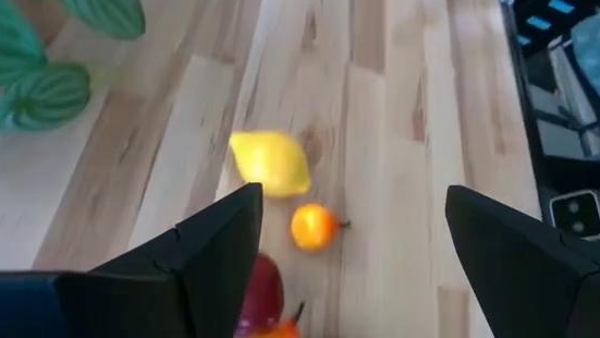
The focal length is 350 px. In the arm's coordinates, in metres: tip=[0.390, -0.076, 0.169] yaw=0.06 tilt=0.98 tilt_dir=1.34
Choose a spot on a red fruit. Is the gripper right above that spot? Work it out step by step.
Red fruit: pixel (262, 304)
Where the gripper would land: (264, 278)
Gap right in the picture ≈ 0.000 m
Gap up in the picture ≈ -0.014 m
Picture right, in the arm's axes = (cos(yaw), sin(yaw)) = (cos(0.06), sin(0.06)) = (0.998, 0.060)
Picture up, in the arm's axes = (-sin(yaw), cos(yaw)) = (-0.060, 0.998)
Move = gap right · picture right + gap up · picture up = 0.000 · (0.998, 0.060) + (-0.014) · (-0.060, 0.998) = (0.001, -0.014) m
Goal = tip + move = (0.390, -0.076) + (0.001, -0.014) = (0.391, -0.090) m
Distance to move = √(0.001² + (-0.014)²) = 0.014 m
Lined up (within 0.02 m)? 0.014 < 0.02, so yes
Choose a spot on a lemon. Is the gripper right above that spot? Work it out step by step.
Lemon: pixel (268, 152)
Where the gripper would land: (264, 278)
Gap right in the picture ≈ -0.005 m
Gap up in the picture ≈ 0.079 m
Picture right, in the arm's axes = (cos(yaw), sin(yaw)) = (cos(0.06), sin(0.06)) = (0.998, 0.060)
Picture up, in the arm's axes = (-sin(yaw), cos(yaw)) = (-0.060, 0.998)
Move = gap right · picture right + gap up · picture up = -0.005 · (0.998, 0.060) + 0.079 · (-0.060, 0.998) = (-0.010, 0.079) m
Goal = tip + move = (0.390, -0.076) + (-0.010, 0.079) = (0.380, 0.003) m
Distance to move = √((-0.010)² + 0.079²) = 0.080 m
Lined up (within 0.02 m)? 0.080 ≥ 0.02, so no
